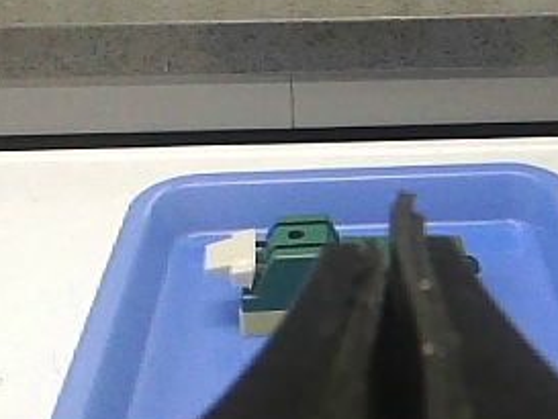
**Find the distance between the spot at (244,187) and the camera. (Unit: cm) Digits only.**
61.8

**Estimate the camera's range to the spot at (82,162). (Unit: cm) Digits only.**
72.3

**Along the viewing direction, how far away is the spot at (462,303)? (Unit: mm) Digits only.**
97

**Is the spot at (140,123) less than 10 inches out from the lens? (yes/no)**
no

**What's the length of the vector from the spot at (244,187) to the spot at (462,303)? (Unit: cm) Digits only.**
52.2

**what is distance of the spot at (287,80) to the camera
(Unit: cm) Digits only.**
71.1

